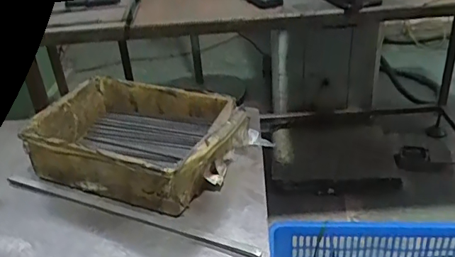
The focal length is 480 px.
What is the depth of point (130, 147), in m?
0.624
